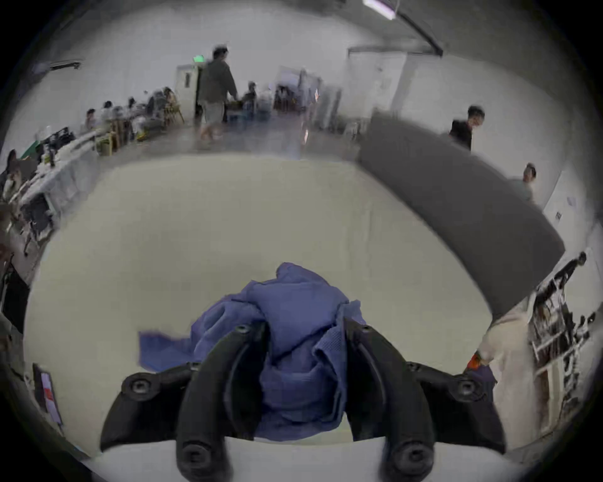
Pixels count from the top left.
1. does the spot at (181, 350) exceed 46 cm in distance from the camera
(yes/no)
No.
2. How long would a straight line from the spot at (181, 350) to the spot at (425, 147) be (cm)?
129 cm.
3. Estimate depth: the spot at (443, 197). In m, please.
0.73 m.
